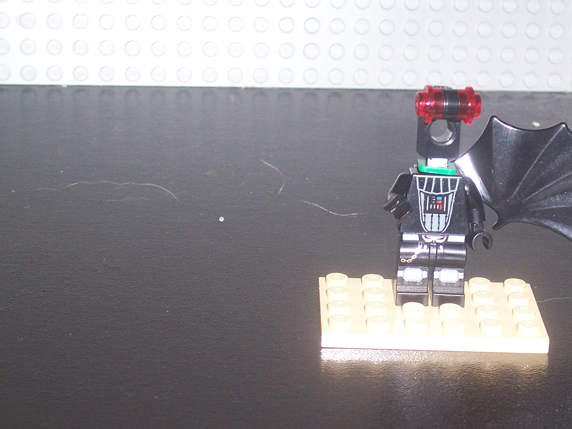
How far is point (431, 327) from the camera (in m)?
0.360
